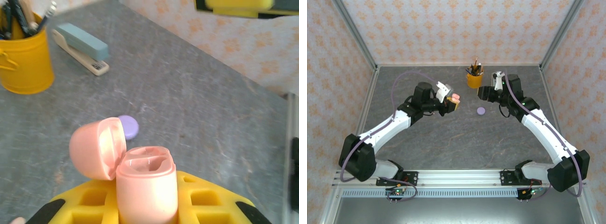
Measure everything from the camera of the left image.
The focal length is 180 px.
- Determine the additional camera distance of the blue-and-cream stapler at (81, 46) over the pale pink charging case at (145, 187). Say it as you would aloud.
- Thirty-four centimetres
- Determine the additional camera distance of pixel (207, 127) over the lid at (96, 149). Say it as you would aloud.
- Thirty-five centimetres
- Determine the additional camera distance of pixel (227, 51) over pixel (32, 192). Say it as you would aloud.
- Thirty-eight centimetres
